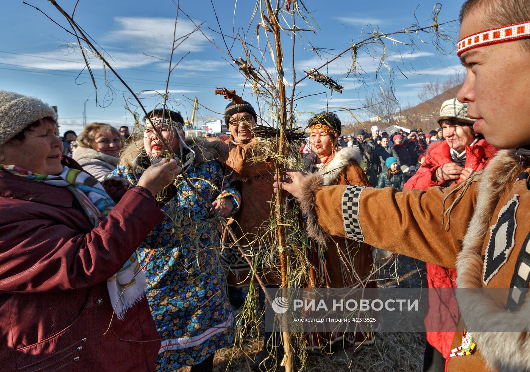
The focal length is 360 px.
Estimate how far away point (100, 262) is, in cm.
112.2
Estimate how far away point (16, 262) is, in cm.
106.6
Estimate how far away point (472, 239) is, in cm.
100.1
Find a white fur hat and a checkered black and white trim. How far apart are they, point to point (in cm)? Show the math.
White fur hat: at (454, 111), depth ≈ 184.9 cm
Checkered black and white trim: at (352, 212), depth ≈ 126.0 cm
Difference across the image ≈ 82.1 cm
Depth difference = 184.9 - 126.0 = 58.9 cm
Total distance = √(difference across the image² + depth difference²) = √(82.1² + 58.9²) = 101.0 cm
